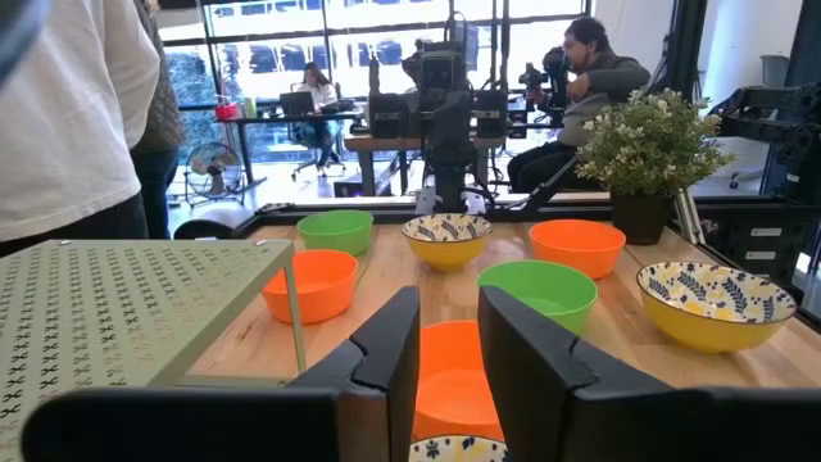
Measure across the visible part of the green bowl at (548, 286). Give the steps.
True span: about 10.5 cm
Opposite edges: (500, 264), (589, 308)
Span in pixels = sqrt((589 - 500)^2 + (308 - 264)^2) = 99 px
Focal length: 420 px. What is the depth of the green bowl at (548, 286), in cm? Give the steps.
Distance = focal length * true span / span in pixels = 420 * 10.5 / 99 = 44.5 cm
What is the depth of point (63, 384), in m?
0.17
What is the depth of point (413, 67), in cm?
57.5
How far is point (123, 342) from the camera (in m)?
0.20
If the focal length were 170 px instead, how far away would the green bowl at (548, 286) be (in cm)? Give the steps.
Distance = focal length * true span / span in pixels = 170 * 10.5 / 99 = 18.0 cm
